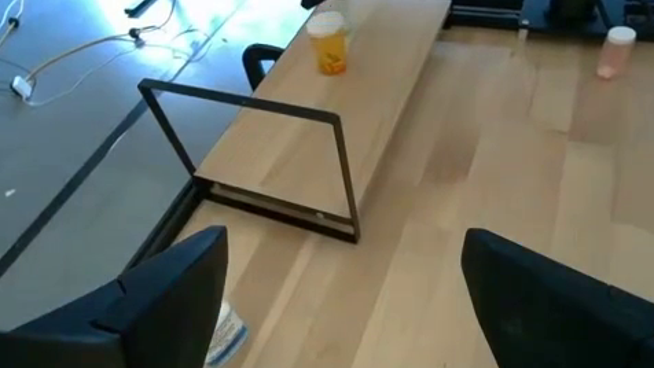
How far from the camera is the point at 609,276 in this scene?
413 millimetres

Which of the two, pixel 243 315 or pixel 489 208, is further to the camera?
pixel 489 208

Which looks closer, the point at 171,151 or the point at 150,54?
the point at 171,151

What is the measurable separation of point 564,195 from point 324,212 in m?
0.250

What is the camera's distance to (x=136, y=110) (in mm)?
2055

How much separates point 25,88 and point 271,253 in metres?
2.413

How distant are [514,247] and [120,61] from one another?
2.622m

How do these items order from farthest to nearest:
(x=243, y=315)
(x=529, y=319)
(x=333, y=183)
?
(x=333, y=183) → (x=243, y=315) → (x=529, y=319)

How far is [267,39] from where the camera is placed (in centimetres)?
228.6

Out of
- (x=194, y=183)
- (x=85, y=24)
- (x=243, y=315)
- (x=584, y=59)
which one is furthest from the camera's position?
(x=85, y=24)

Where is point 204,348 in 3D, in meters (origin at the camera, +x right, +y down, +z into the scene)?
(-0.025, 0.034, 0.091)

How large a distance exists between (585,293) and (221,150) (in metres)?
0.485

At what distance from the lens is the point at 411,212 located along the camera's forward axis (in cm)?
48.6

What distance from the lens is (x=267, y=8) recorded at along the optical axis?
2.469 meters

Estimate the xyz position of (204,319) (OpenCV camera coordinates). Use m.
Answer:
(-0.025, 0.027, 0.089)

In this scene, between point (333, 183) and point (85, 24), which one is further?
point (85, 24)

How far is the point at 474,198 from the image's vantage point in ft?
1.594

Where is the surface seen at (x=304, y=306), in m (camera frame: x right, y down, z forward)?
(-0.023, 0.120, 0.437)

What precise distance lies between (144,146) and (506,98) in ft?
5.477

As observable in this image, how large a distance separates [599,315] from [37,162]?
2.291 metres

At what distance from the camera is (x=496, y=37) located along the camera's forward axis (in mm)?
651

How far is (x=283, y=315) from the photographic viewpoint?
1.424 feet

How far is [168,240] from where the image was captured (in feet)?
1.644
